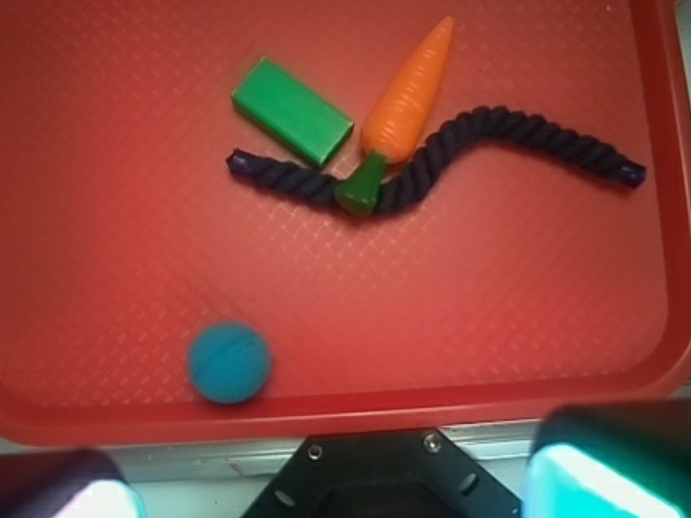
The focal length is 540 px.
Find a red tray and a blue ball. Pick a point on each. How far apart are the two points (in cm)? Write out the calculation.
Red tray: pixel (334, 411), depth ~ 27.4 cm
Blue ball: pixel (228, 363), depth ~ 25.6 cm
Difference across the image ~ 5.7 cm
Depth difference = 27.4 - 25.6 = 1.8 cm
Total distance = sqrt(difference across the image**2 + depth difference**2) = sqrt(5.7**2 + 1.8**2) = 6.0 cm
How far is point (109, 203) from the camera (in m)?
0.288
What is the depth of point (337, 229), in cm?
29.3
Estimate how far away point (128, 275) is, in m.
0.286
